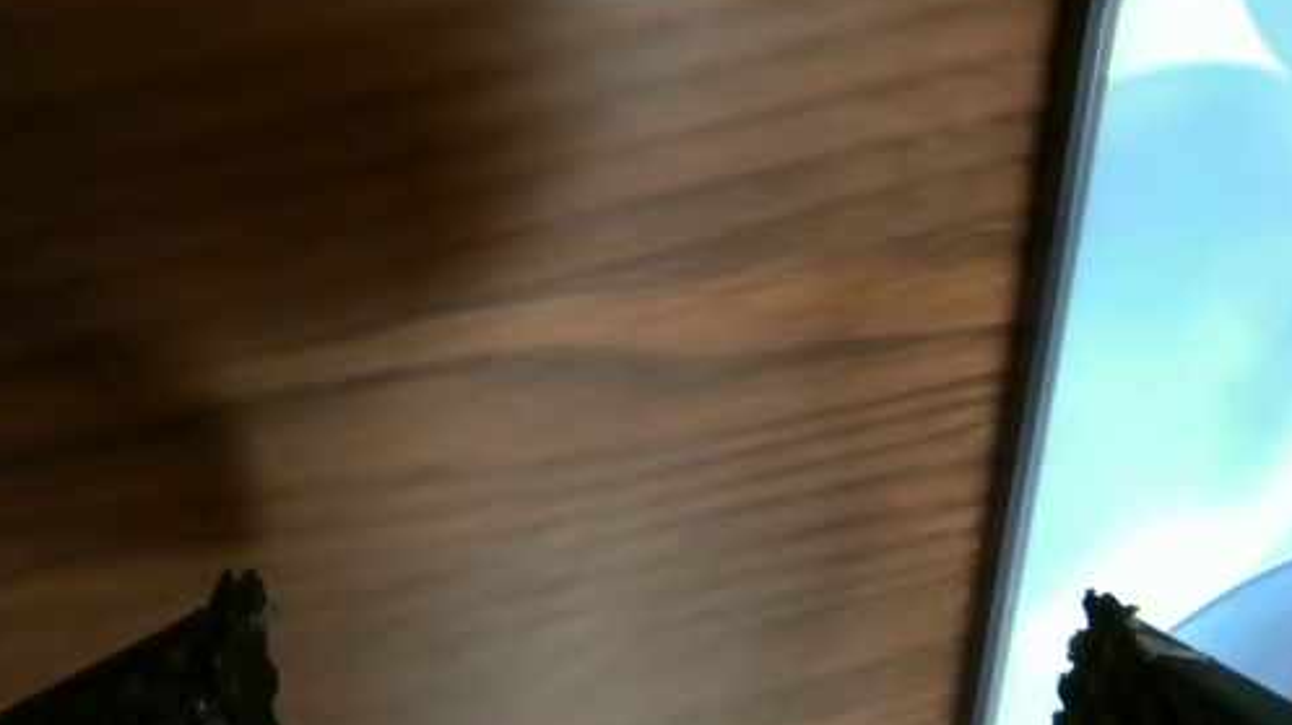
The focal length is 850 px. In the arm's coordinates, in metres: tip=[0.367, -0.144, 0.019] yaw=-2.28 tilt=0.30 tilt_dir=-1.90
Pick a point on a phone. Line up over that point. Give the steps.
Phone: pixel (1288, 100)
Spot straight below the gripper: (622, 528)
Gap right in the image ≈ 0.092 m
Gap up in the image ≈ 0.060 m
Image right, in the arm's axes = (cos(yaw), sin(yaw)) = (cos(-2.28), sin(-2.28)) = (-0.651, -0.759)
Image up, in the arm's axes = (-sin(yaw), cos(yaw)) = (0.759, -0.651)
Move = gap right * image right + gap up * image up = 0.092 * (-0.651, -0.759) + 0.060 * (0.759, -0.651) = (-0.014, -0.109) m
Target = tip + move = (0.367, -0.144) + (-0.014, -0.109) = (0.353, -0.253) m
Distance to move = sqrt((-0.014)^2 + (-0.109)^2) = 0.110 m
Lined up before moving (within 0.02 m)? 0.110 >= 0.02, so no
